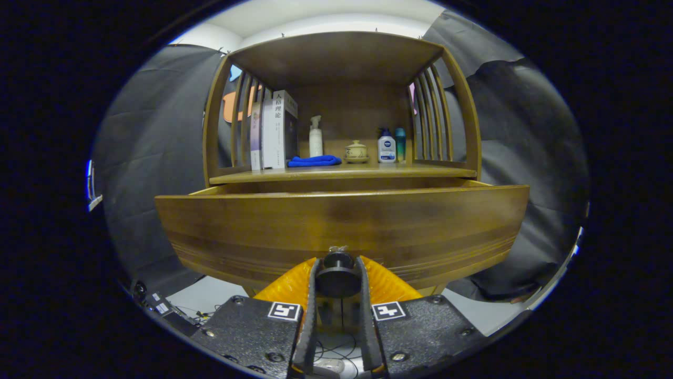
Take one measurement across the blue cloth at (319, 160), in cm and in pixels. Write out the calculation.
Actual size ≈ 14.6 cm
Endpoints: (288, 162), (340, 160)
Apparent size = sqrt((340 - 288)^2 + (162 - 160)^2) = 52 px
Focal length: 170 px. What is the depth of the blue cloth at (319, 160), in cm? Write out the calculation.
Distance from the camera = focal length * actual size / apparent size = 170 * 14.6 / 52 = 47.7 cm
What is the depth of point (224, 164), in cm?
94.5
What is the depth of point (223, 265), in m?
0.150
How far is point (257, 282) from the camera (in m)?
0.153
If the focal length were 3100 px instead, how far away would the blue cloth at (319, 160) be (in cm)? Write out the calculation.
Distance from the camera = focal length * actual size / apparent size = 3100 * 14.6 / 52 = 870.4 cm
